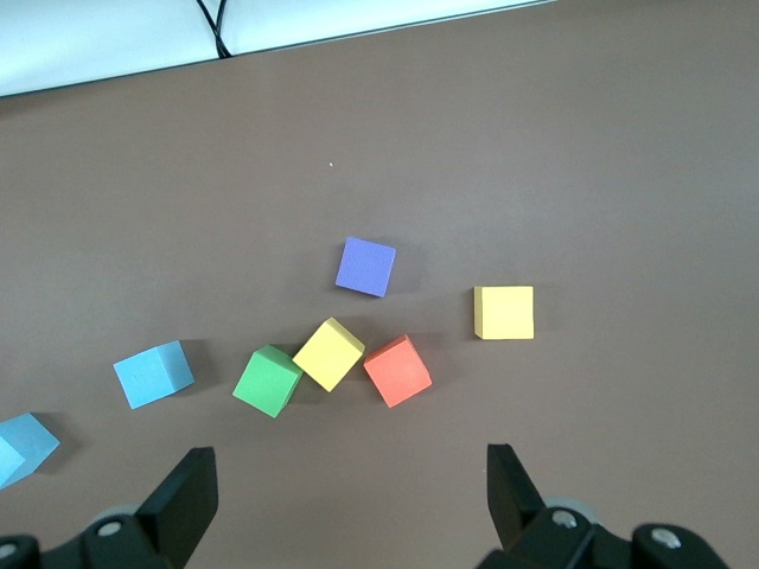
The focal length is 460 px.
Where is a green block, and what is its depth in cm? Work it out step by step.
Position in the image: (267, 381)
Edge pixels: (254, 407), (284, 352)
Apparent span = √((284 - 254)² + (407 - 352)²) = 63 px
True span ≈ 7.7 cm
Depth = focal length × true span / apparent span = 460 × 7.7 / 63 = 56.2 cm
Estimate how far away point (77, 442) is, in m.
0.62
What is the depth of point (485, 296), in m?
0.54
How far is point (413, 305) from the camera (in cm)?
60.6
